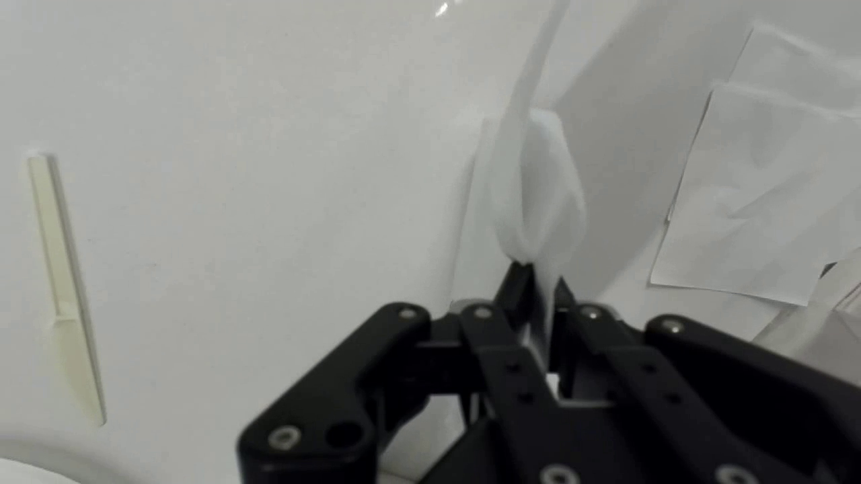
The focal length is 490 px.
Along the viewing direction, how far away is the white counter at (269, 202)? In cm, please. about 25.5 cm
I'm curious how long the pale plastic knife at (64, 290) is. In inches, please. about 5.7 in
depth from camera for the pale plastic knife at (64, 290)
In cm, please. about 24.8 cm
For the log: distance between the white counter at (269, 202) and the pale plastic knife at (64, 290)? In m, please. about 0.110 m
